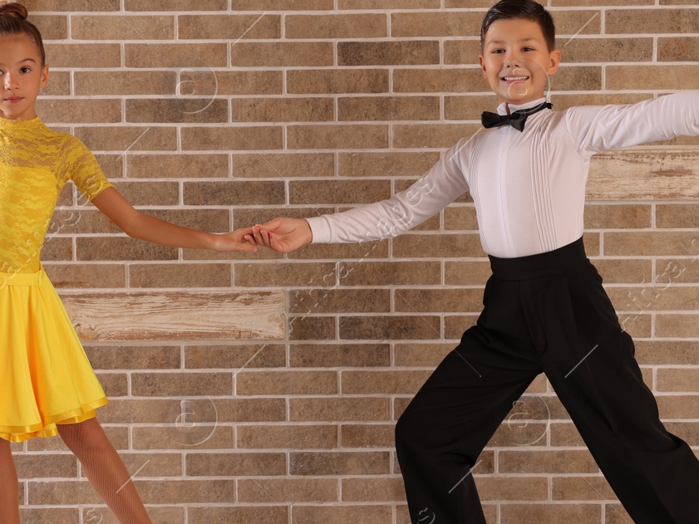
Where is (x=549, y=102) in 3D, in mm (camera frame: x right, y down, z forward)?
(587, -468, 2837)

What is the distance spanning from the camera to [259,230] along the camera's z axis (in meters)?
2.89

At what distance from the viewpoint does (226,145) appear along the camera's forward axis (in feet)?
10.6

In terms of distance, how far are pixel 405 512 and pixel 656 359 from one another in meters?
1.00

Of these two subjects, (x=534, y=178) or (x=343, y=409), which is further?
(x=343, y=409)

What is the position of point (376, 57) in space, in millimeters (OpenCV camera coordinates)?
(91, -677, 3207)

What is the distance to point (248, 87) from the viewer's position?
323 cm

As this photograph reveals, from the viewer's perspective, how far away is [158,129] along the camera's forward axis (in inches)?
128

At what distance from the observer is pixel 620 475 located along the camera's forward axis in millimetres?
2744

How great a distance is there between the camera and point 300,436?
3.33 metres

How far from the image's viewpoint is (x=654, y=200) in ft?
10.5

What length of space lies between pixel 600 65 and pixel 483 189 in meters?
0.73

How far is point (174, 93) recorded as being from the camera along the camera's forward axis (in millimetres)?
3233

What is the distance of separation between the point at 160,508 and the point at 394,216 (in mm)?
1324

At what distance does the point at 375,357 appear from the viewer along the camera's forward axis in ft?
10.8

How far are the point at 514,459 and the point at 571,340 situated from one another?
773mm

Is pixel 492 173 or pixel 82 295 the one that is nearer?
pixel 492 173

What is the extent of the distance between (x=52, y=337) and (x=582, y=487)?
181 centimetres

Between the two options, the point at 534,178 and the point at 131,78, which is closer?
the point at 534,178

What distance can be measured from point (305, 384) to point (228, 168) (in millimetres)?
775

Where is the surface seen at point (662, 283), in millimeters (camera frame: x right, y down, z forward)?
(1046, 72, 3242)
